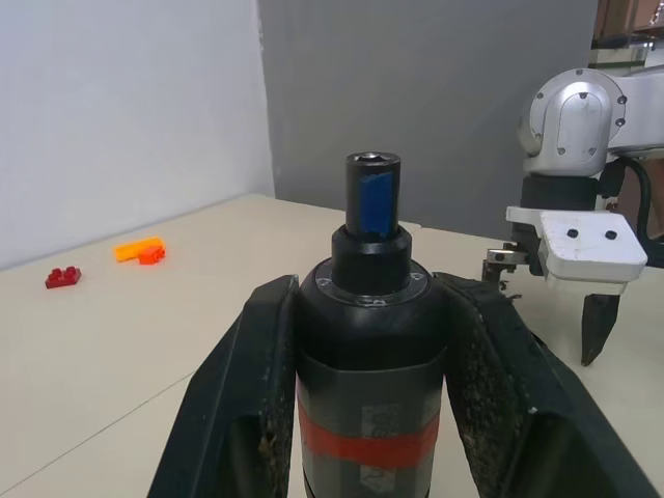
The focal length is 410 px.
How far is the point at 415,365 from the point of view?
0.257 ft

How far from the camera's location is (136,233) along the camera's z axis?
2.132 feet

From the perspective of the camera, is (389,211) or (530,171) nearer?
(389,211)

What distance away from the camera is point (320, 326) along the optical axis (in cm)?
8.0

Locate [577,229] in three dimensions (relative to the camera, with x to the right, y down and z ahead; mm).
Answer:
(144, -12, 239)

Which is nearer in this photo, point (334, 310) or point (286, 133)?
point (334, 310)

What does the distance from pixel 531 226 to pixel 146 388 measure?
1.014 feet

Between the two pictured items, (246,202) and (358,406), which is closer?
(358,406)

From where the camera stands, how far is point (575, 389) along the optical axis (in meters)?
0.061

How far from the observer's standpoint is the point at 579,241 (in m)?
0.231

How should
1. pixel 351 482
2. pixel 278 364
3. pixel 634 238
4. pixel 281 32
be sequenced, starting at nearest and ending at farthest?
pixel 278 364, pixel 351 482, pixel 634 238, pixel 281 32

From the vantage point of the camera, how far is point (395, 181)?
7.6 centimetres

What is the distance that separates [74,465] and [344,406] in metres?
0.258

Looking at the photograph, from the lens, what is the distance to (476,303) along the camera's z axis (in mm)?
74

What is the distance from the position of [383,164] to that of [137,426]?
0.286 m

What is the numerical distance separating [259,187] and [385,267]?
33.17 inches

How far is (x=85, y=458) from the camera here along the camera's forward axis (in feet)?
0.844

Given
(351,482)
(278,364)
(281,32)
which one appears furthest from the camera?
(281,32)

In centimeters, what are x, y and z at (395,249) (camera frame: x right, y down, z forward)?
(1.2, 0.0, 7.9)

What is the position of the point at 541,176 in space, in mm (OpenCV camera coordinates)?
(147, -52, 288)

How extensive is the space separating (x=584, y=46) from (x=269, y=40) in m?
0.552

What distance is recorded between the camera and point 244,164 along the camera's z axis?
84.7cm

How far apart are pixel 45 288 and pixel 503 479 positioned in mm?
557
